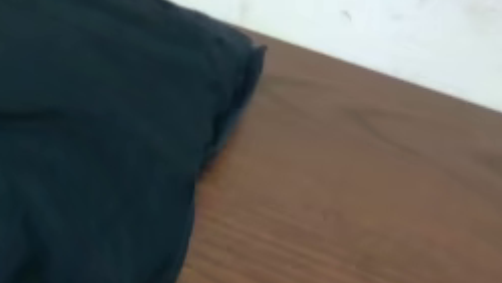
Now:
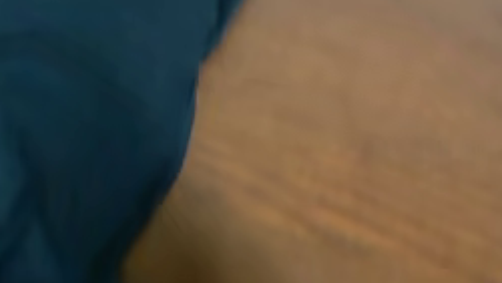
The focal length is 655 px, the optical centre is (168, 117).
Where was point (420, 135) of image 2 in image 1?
[417, 256]
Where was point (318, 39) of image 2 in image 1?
[308, 166]
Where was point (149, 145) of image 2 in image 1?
[152, 235]
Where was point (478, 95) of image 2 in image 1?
[468, 223]
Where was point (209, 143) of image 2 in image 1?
[208, 252]
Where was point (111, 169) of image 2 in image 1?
[114, 252]
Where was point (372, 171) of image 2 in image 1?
out of view
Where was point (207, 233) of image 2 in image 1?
out of view
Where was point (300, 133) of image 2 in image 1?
[298, 248]
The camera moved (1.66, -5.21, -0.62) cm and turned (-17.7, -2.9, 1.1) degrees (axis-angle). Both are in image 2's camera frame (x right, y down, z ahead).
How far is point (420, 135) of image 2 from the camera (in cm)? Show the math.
In image 1: (417, 256)
Lens distortion: small
Corrected for the turn = (417, 256) rotated by (17.7, 2.9, -1.1) degrees = (452, 47)
Shift in y = 47 - 135 = -88 px
Pixels from centre = 47 - 117 = -70 px
Depth = (focal length * move down - pixels from centre * move ahead) / shift = (655 * (-5.21) - (-70) * (-0.62)) / (-88) = (-3412.55 - 43.4) / (-88) = -3455.95 / (-88) = 39.3 cm
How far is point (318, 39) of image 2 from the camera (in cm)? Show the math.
In image 1: (308, 166)
Lens distortion: small
Corrected for the turn = (308, 166) rotated by (17.7, 2.9, -1.1) degrees = (346, -43)
Shift in y = -43 - 39 = -82 px
Pixels from centre = -43 - 117 = -160 px
Depth = (focal length * move down - pixels from centre * move ahead) / shift = (655 * (-5.21) - (-160) * (-0.62)) / (-82) = (-3412.55 - 99.2) / (-82) = -3511.75 / (-82) = 42.8 cm
